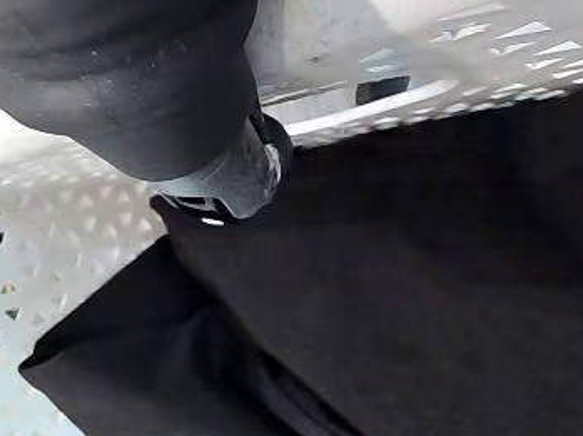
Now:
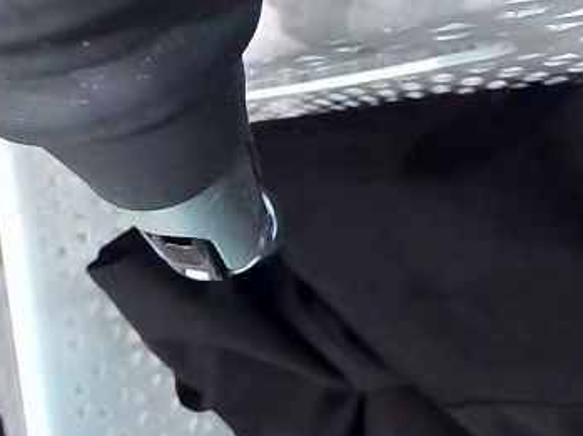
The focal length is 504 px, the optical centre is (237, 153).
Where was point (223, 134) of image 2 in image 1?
on the gripper
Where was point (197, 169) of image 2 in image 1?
on the gripper
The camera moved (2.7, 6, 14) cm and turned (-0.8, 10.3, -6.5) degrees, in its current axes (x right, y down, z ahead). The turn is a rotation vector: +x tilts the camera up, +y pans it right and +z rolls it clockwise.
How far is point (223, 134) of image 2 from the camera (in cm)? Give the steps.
Match in image 1: it moves with the camera, so can't triangulate
Depth by eye ~ 7.0 cm
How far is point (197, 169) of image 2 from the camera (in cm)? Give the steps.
Match in image 1: it moves with the camera, so can't triangulate
Depth by eye ~ 7.1 cm
